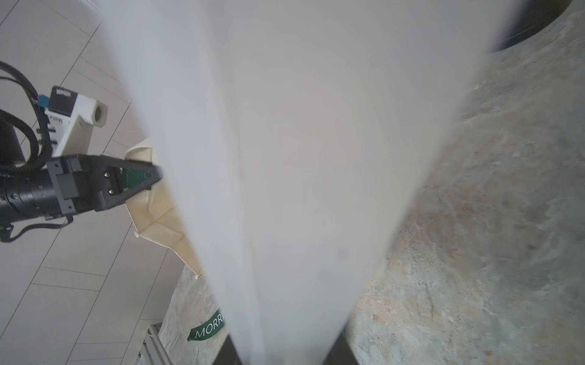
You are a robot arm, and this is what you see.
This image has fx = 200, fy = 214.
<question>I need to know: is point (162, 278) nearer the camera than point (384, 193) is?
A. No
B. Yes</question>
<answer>A.</answer>
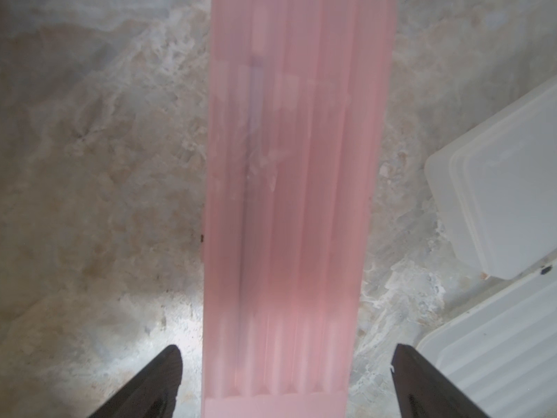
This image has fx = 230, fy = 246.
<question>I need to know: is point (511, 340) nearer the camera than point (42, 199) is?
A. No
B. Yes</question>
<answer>A.</answer>
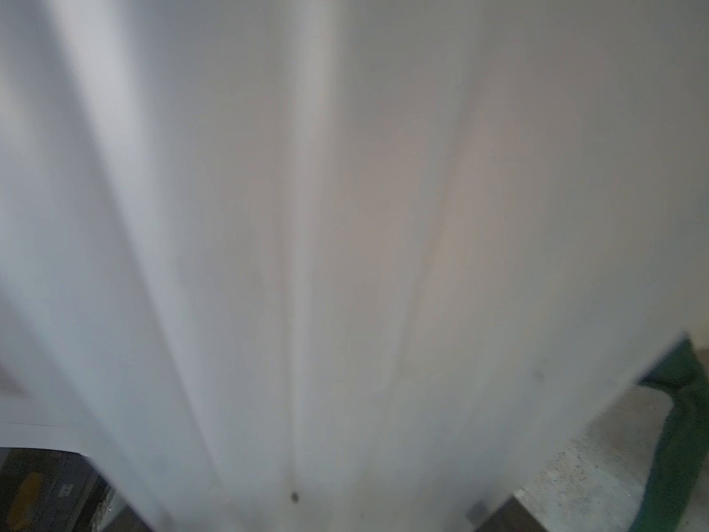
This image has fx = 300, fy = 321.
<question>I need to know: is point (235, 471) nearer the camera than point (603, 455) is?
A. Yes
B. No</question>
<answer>A.</answer>
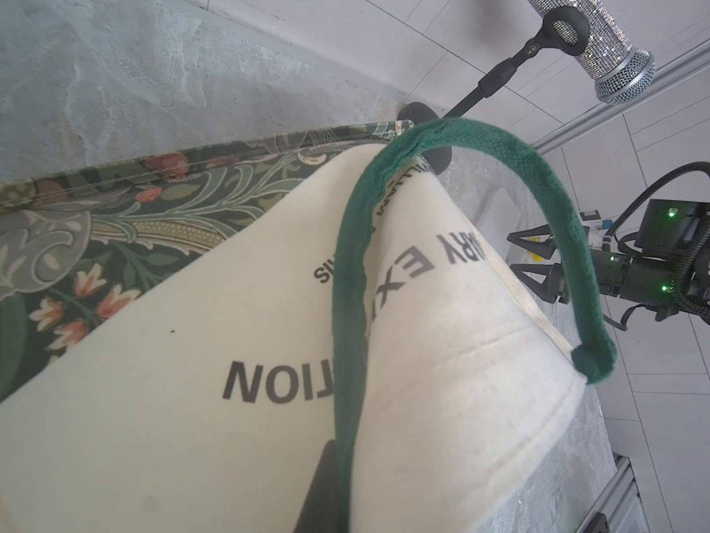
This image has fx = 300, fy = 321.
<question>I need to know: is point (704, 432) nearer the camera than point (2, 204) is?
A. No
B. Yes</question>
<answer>A.</answer>
